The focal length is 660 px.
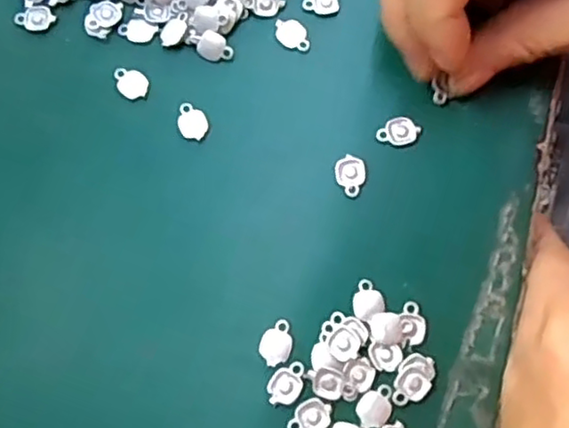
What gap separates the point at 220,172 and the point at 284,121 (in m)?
0.03

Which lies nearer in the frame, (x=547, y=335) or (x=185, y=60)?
(x=547, y=335)

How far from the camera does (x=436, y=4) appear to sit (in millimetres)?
181

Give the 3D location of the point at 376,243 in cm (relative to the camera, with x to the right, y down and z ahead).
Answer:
(3.0, 1.0, 21.9)

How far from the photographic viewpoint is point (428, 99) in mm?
228

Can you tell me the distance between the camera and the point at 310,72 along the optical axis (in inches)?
9.11

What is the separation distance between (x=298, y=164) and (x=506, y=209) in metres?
0.07

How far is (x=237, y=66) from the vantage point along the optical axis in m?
0.23

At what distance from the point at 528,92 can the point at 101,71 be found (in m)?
0.15

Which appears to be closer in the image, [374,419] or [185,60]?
[374,419]

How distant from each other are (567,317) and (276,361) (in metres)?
0.09

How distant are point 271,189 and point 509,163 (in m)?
0.08

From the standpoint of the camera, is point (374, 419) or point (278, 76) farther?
point (278, 76)

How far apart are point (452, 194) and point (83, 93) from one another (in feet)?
0.43

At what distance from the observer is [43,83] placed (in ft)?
0.76

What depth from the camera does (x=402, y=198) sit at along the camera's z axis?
22.2 centimetres

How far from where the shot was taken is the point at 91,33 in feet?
0.77

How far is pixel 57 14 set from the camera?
23.7 centimetres

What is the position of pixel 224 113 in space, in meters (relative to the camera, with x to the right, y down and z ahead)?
(-0.021, -0.035, 0.229)

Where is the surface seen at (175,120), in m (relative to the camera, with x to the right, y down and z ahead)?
(-0.038, -0.032, 0.228)

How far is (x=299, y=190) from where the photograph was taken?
0.22 m
